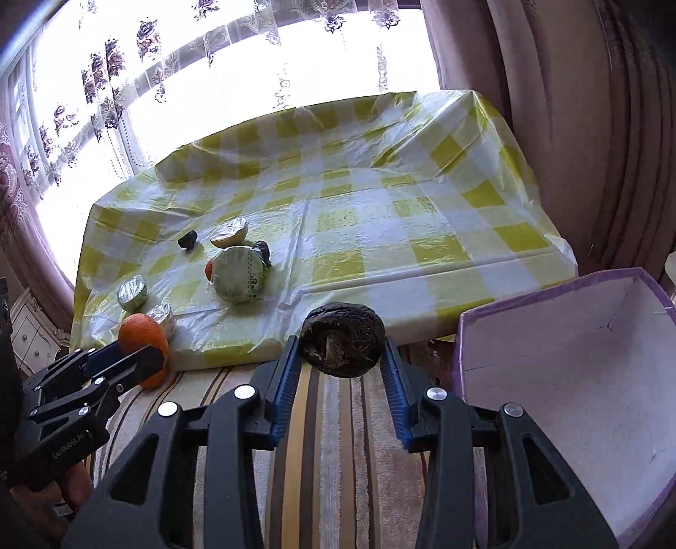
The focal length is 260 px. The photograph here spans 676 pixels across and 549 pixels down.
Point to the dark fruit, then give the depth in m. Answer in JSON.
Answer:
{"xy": [342, 340], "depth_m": 0.107}

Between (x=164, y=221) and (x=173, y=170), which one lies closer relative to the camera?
(x=164, y=221)

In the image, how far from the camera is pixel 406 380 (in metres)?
0.087

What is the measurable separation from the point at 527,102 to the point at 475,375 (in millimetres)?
427

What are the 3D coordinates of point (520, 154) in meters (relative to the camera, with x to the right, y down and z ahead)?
(0.268, -0.188, 0.286)

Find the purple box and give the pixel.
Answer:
[562,380]

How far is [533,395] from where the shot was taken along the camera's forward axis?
0.455 feet

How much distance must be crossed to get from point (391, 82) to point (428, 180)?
40.1 cm

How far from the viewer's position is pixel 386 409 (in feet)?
0.555

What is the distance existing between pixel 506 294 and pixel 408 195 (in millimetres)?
240

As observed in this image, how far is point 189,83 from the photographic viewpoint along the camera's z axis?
495 millimetres

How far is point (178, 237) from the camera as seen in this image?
491 mm

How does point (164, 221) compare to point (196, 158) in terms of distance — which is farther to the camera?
point (196, 158)

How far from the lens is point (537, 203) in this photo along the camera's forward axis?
26.1 cm

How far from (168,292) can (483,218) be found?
461 millimetres

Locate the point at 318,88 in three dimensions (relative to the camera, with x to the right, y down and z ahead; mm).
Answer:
(-61, -524, 569)

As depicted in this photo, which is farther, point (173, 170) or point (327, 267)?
point (173, 170)

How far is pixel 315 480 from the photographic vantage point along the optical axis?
126mm

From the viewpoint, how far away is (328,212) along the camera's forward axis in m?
0.396
